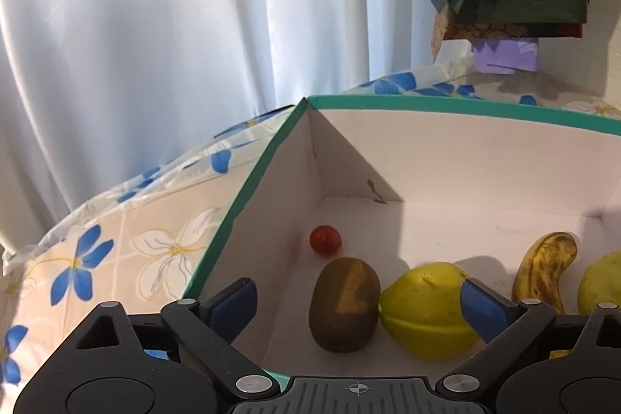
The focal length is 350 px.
Quick one: depth of the white curtain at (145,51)?
about 34.9 centimeters
What's the straight distance from the flowered tablecloth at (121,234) over to the spotted banana at (544,268)?
about 40.3 centimeters
I need to know which is nearer the camera, the spotted banana or the yellow fruit.
the yellow fruit
Could a parallel gripper set to 10 centimeters close around the brown kiwi? Yes or no?
yes
camera to the flowered tablecloth distance pls
about 32.2 centimeters
how far away is the small red tomato from the camera in this shot
about 27.3 centimeters
